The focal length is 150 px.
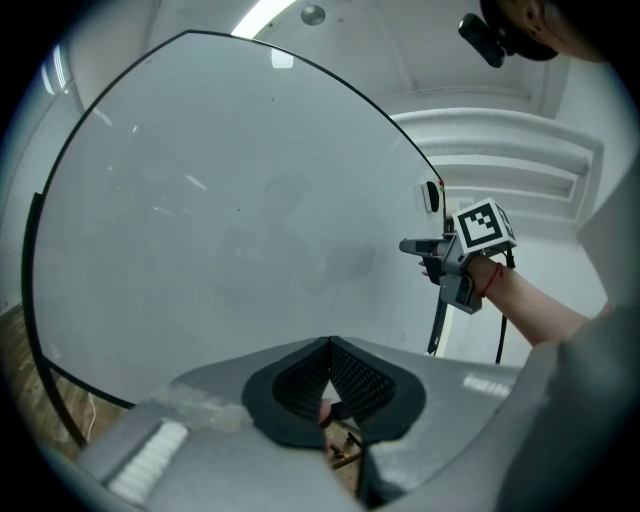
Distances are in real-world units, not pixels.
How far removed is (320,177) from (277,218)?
4.63 inches

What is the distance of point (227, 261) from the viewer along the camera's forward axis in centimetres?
19.1

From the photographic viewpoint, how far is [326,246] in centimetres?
26.9

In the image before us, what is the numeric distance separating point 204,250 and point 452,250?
1.145 feet

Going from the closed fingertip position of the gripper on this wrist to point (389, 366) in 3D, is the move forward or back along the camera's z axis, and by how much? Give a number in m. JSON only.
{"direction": "back", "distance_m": 0.047}

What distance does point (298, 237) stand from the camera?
0.243 metres

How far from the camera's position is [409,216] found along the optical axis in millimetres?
411

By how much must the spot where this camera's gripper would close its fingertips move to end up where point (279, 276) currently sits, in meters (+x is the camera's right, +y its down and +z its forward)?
(-0.075, -0.023, 0.118)

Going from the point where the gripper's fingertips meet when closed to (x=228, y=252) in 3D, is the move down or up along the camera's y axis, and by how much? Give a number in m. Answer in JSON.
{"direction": "up", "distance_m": 0.059}

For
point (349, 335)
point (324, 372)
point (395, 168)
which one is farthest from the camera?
point (395, 168)

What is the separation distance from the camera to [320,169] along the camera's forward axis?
264mm

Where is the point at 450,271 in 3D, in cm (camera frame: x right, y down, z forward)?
(18.8, 2.2, 18.3)

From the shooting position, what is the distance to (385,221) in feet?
1.155

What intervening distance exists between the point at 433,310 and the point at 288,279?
0.606m

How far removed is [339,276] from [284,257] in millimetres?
111

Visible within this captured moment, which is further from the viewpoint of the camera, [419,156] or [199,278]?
[419,156]

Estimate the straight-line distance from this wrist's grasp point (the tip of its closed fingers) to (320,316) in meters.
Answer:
0.162

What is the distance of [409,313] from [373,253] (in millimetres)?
254

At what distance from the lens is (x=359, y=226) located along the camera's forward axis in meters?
0.309

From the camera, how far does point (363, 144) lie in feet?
1.064

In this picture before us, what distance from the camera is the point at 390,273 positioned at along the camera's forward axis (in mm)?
360

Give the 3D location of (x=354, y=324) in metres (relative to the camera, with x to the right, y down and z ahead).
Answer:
(0.068, 0.144, 0.301)

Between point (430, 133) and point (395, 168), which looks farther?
point (430, 133)

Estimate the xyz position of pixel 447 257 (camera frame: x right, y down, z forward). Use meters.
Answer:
(0.182, 0.001, 0.184)

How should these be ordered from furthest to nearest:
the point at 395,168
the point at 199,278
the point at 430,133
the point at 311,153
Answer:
the point at 430,133
the point at 395,168
the point at 311,153
the point at 199,278

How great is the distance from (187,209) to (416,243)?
370 mm

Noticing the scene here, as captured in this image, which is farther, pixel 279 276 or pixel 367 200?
pixel 367 200
